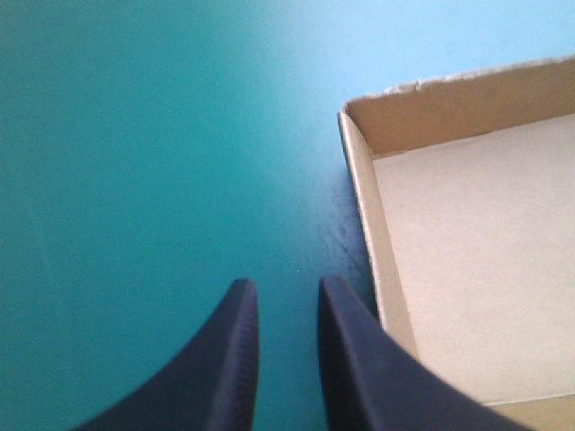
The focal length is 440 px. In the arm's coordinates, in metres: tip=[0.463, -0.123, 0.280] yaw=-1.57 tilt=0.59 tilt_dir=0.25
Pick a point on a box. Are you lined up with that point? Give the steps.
Box: pixel (467, 252)
Going straight down, the gripper lands at: (335, 292)
Error right in the image ~ 0.091 m
Error up in the image ~ 0.025 m
Image right, in the arm's axes = (cos(yaw), sin(yaw)) = (cos(-1.57), sin(-1.57)) = (0.001, -1.000)
Image up, in the arm's axes = (-sin(yaw), cos(yaw)) = (1.000, 0.001)
Move = error right * image right + error up * image up = 0.091 * (0.001, -1.000) + 0.025 * (1.000, 0.001) = (0.025, -0.091) m
New position = tip + move = (0.463, -0.123) + (0.025, -0.091) = (0.488, -0.214) m
Distance to move = sqrt(0.025**2 + (-0.091)**2) = 0.094 m
Lined up (within 0.02 m)? 0.094 >= 0.02, so no
